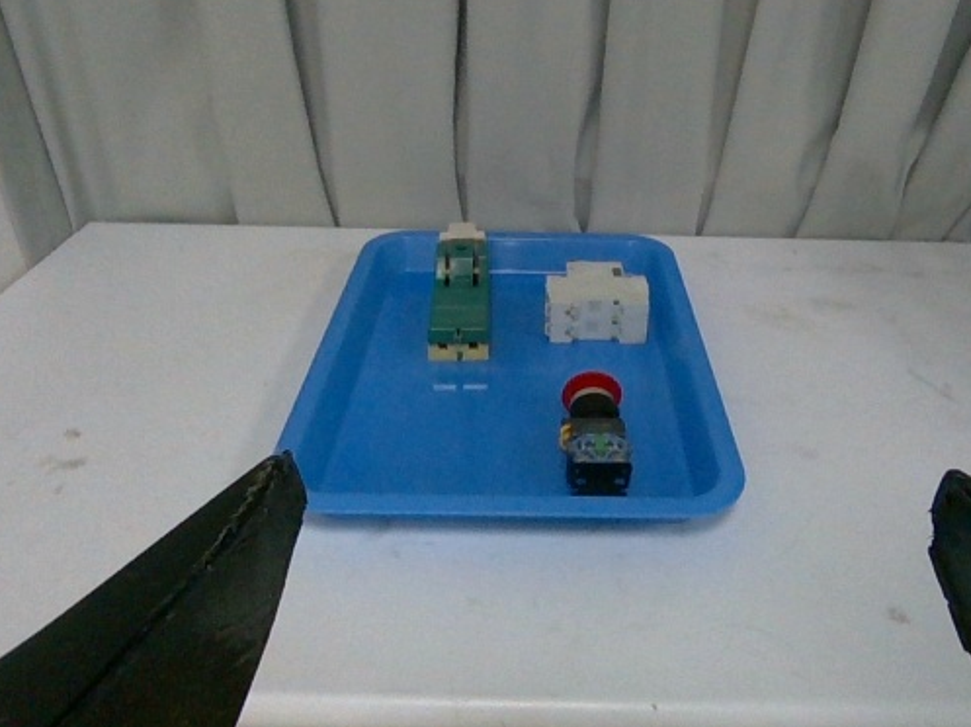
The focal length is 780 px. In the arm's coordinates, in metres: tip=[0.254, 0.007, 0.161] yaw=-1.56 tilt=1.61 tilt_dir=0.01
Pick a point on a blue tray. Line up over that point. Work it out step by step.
Blue tray: pixel (393, 432)
Spot straight below the gripper: below the image
Error right in the image ~ -0.093 m
Error up in the image ~ 0.318 m
Image right, in the arm's axes = (cos(yaw), sin(yaw)) = (cos(-1.56), sin(-1.56)) = (0.011, -1.000)
Image up, in the arm's axes = (-sin(yaw), cos(yaw)) = (1.000, 0.011)
Move = error right * image right + error up * image up = -0.093 * (0.011, -1.000) + 0.318 * (1.000, 0.011) = (0.317, 0.096) m
Target = tip + move = (0.254, 0.007) + (0.317, 0.096) = (0.571, 0.103) m
Distance to move = sqrt(0.317**2 + 0.096**2) = 0.331 m
Lined up before moving (within 0.02 m)? 0.331 >= 0.02, so no
